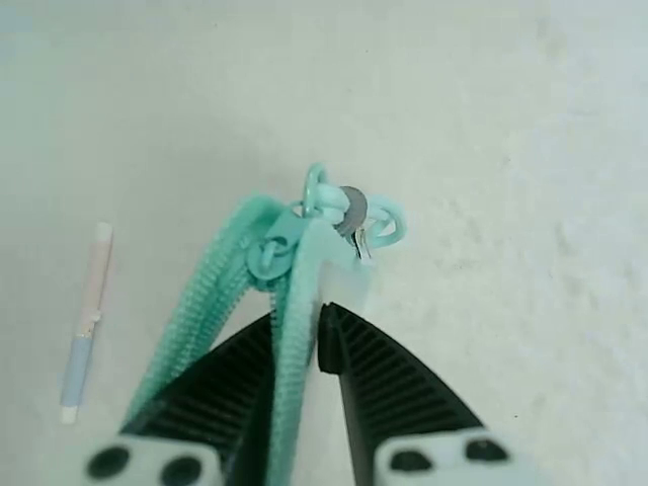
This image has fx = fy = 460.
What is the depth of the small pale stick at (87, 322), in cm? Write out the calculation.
True span ≈ 13.9 cm
Edges: (66, 424), (108, 224)
Span in the image = √((108 - 66)² + (424 - 224)²) = 204 px
Distance = focal length × true span / span in the image = 460 × 13.9 / 204 = 31.3 cm
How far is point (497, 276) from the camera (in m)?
0.27
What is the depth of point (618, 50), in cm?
26.4
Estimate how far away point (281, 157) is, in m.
0.29
